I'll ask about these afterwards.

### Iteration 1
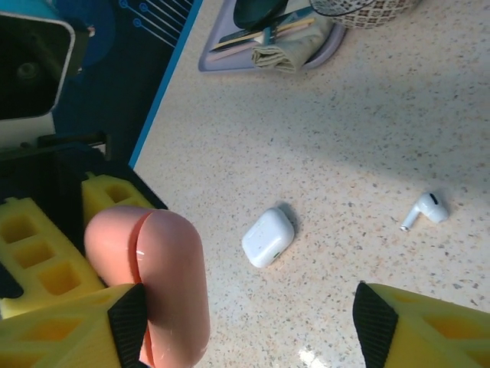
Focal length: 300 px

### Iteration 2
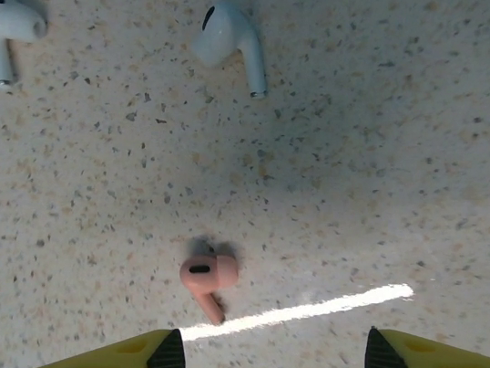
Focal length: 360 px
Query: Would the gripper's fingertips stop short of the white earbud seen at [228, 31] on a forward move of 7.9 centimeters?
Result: No.
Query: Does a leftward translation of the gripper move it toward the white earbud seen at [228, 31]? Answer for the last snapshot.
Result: Yes.
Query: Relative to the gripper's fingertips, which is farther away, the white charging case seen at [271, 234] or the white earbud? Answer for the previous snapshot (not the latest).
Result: The white charging case.
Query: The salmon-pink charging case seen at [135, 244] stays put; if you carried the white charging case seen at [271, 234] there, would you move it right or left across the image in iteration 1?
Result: Left.
